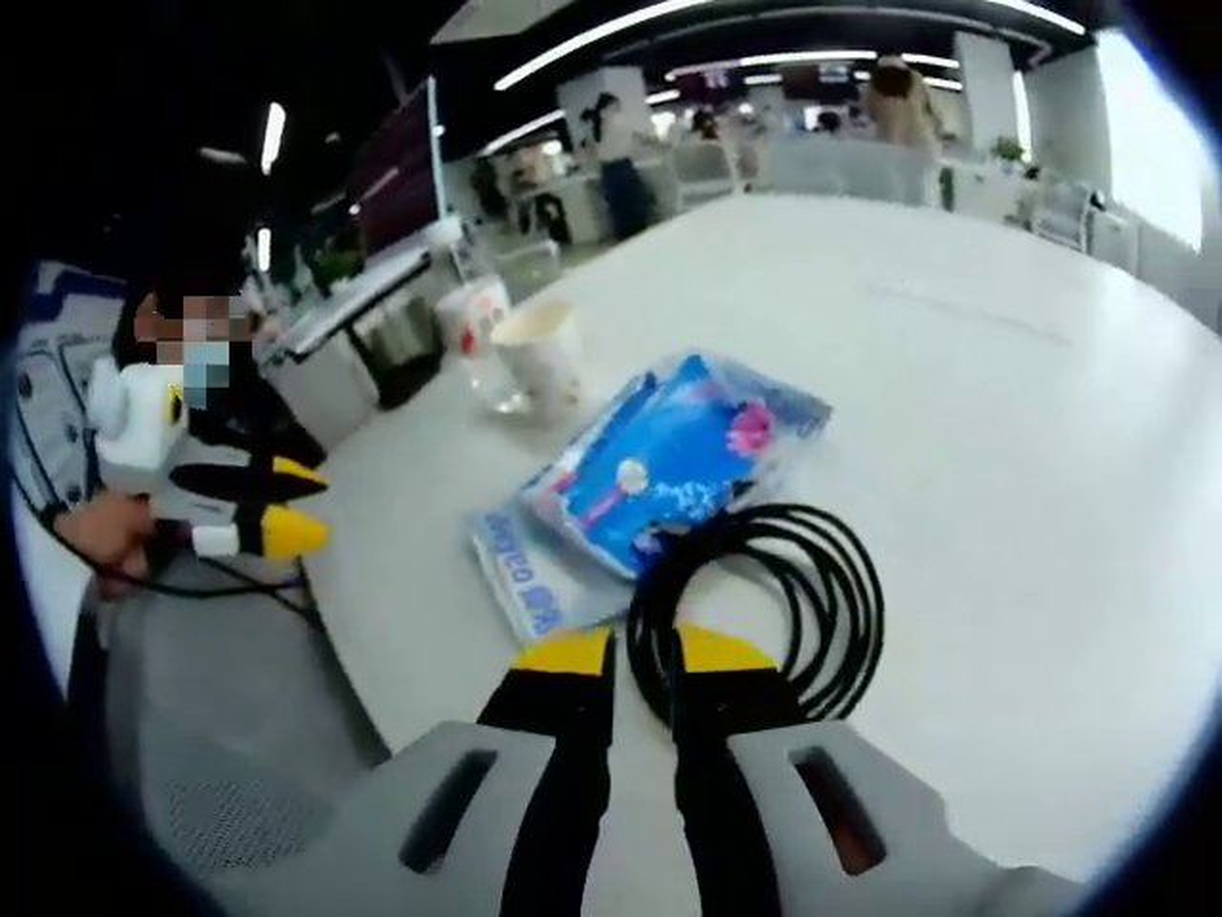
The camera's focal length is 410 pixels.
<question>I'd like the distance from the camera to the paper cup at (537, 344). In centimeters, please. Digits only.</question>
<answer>26.0</answer>
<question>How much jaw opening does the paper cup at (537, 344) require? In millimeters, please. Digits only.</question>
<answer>52</answer>
